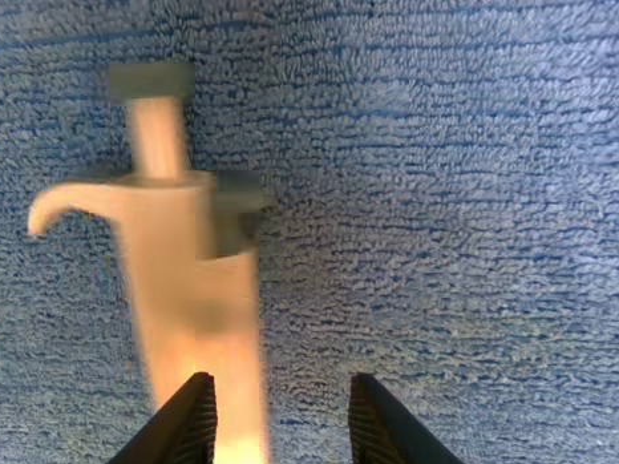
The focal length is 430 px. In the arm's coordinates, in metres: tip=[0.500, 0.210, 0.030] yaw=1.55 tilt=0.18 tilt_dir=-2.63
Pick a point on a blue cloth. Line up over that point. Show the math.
Blue cloth: pixel (468, 133)
Going straight down, the gripper lands at: (291, 321)
Error right in the picture ≈ 0.044 m
Error up in the picture ≈ 0.056 m
Picture right, in the arm's axes = (cos(yaw), sin(yaw)) = (cos(1.55), sin(1.55)) = (0.021, 1.000)
Picture up, in the arm's axes = (-sin(yaw), cos(yaw)) = (-1.000, 0.021)
Move = error right * picture right + error up * picture up = 0.044 * (0.021, 1.000) + 0.056 * (-1.000, 0.021) = (-0.055, 0.045) m
Goal = tip + move = (0.500, 0.210) + (-0.055, 0.045) = (0.445, 0.255) m
Distance to move = sqrt((-0.055)^2 + 0.045^2) = 0.071 m
Lined up before the move (within 0.02 m)? 0.071 >= 0.02, so no
